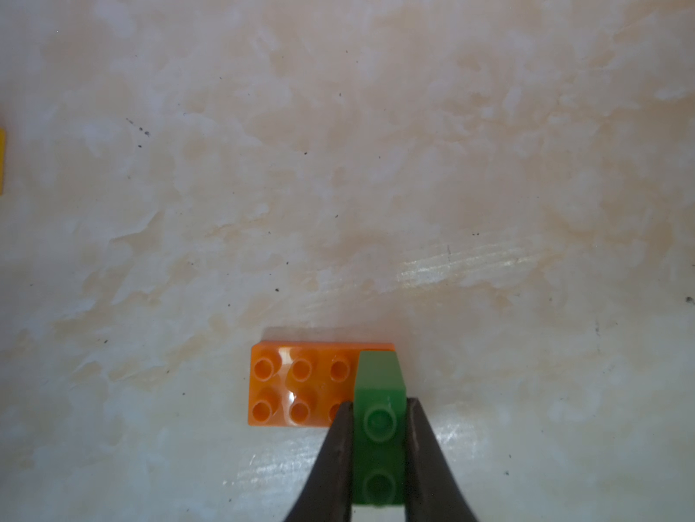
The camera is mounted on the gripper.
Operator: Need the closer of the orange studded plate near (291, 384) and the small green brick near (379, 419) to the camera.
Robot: I'd say the small green brick.
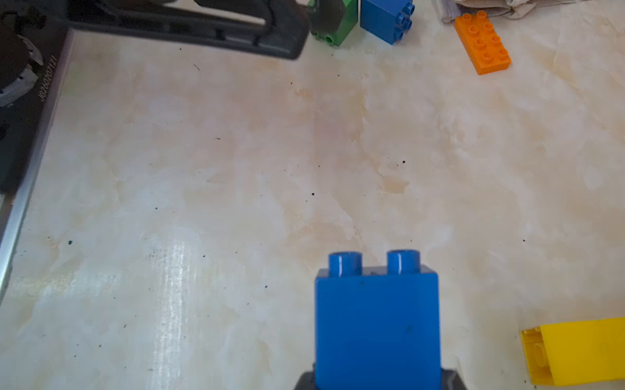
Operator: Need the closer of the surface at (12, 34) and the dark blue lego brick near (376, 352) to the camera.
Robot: I'd say the dark blue lego brick near (376, 352).
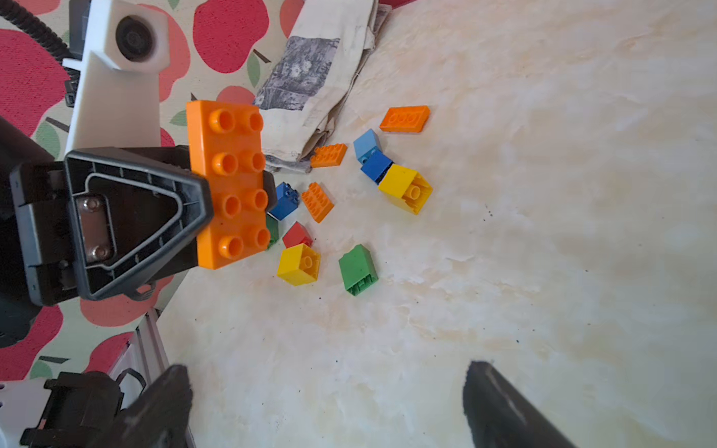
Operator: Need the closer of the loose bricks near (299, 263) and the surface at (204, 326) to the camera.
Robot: I'd say the loose bricks near (299, 263).
